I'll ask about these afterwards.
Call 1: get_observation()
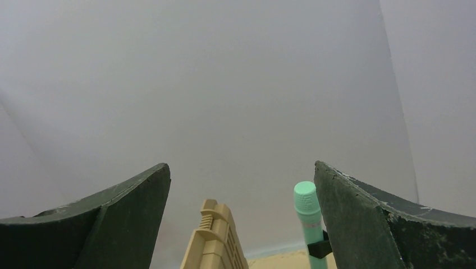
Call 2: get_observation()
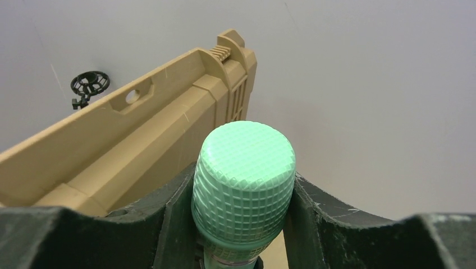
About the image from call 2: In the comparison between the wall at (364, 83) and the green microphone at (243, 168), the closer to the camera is the green microphone.
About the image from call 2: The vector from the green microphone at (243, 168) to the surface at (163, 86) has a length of 6.1 inches.
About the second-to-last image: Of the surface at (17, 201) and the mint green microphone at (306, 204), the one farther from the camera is the surface at (17, 201).
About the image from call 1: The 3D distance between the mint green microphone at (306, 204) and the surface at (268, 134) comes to 14.3 inches.
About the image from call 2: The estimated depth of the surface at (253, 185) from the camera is 3.0 inches.
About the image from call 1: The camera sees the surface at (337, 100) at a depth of 26.2 inches.
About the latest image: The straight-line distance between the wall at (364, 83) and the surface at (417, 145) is 6.0 inches.
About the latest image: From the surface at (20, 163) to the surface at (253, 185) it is 5.0 inches.
